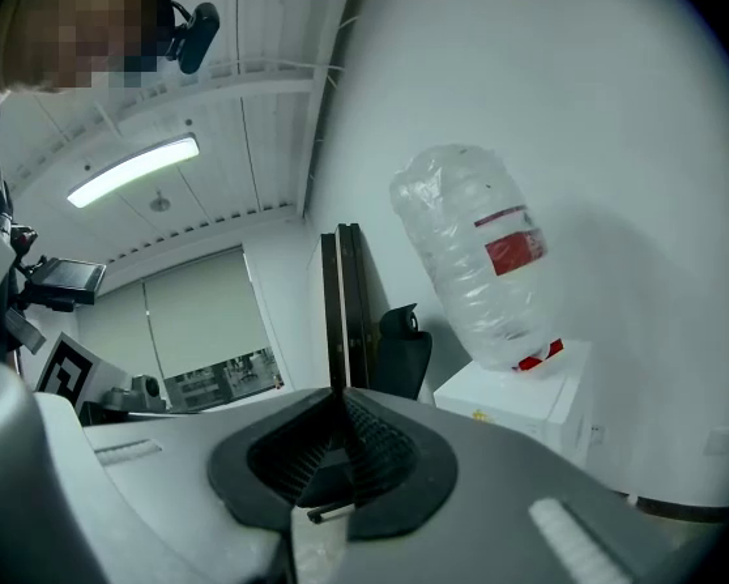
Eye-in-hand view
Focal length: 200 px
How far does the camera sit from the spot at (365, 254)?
155.0 centimetres
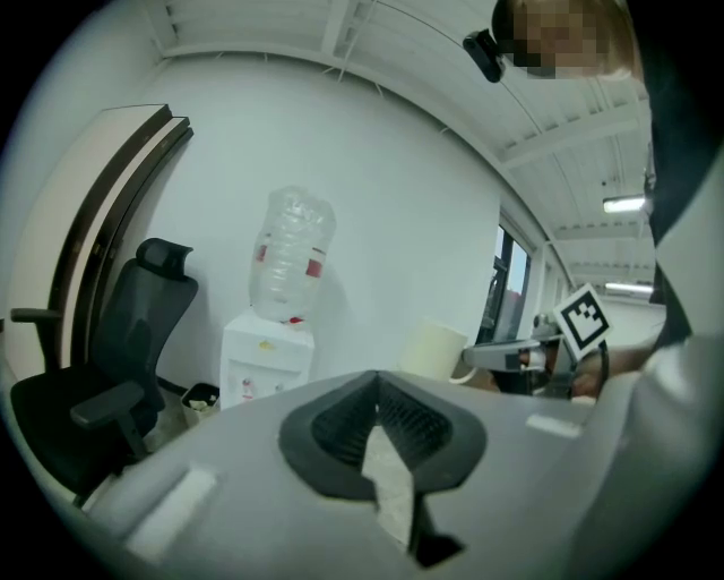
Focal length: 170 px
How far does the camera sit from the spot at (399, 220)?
110.5 centimetres
